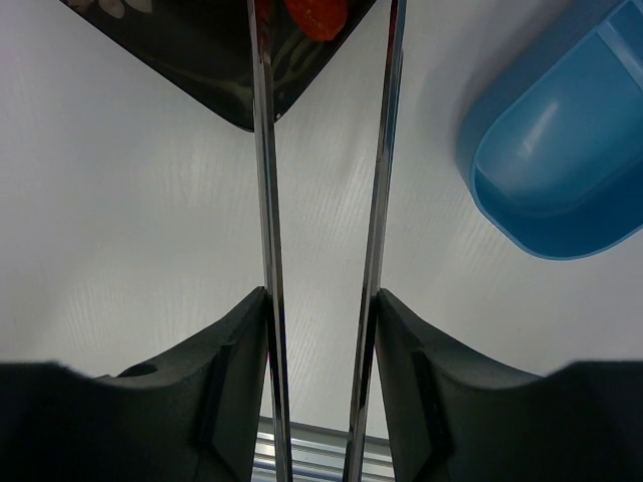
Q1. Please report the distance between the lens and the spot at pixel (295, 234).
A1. Roughly 26.0 centimeters.

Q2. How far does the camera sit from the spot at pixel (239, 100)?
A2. Roughly 19.4 centimeters.

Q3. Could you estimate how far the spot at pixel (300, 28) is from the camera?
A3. Roughly 17.7 centimeters.

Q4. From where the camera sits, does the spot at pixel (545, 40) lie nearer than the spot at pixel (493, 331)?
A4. Yes.

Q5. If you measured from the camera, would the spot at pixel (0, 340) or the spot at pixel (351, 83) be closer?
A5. The spot at pixel (351, 83).

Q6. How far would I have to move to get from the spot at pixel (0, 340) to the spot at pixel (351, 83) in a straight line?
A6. Roughly 35.7 centimeters.

